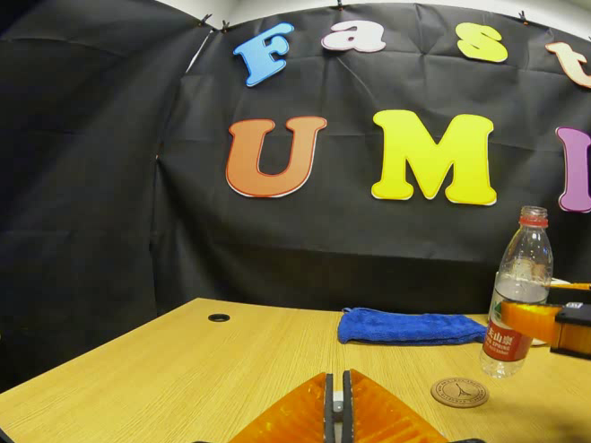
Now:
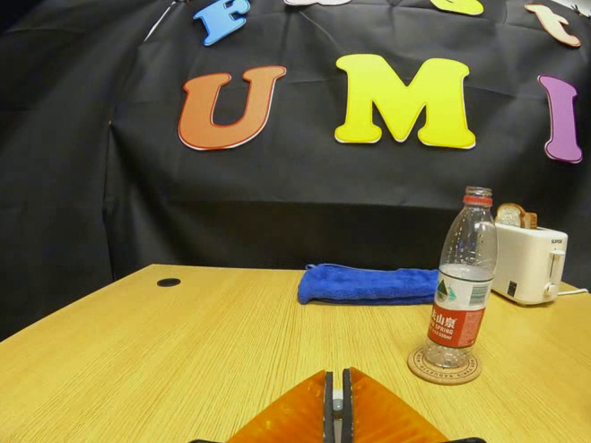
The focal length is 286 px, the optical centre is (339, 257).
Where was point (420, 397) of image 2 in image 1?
[440, 420]
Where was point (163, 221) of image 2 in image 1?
[210, 261]
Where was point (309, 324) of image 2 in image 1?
[349, 360]
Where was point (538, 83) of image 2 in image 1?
[556, 136]
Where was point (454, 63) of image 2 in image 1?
[480, 119]
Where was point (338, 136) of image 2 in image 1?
[374, 192]
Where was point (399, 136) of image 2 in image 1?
[429, 194]
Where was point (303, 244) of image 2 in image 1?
[341, 292]
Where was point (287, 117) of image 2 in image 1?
[328, 171]
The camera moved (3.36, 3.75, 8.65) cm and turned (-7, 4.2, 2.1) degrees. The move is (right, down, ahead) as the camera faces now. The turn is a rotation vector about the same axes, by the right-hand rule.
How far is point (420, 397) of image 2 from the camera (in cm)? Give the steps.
Same point in image 1: (440, 420)
Lens distortion: too large to triangulate
Depth ≈ 23.3 cm
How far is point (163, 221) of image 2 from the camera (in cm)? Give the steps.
Same point in image 1: (210, 261)
Lens distortion: too large to triangulate
Depth ≈ 68.1 cm
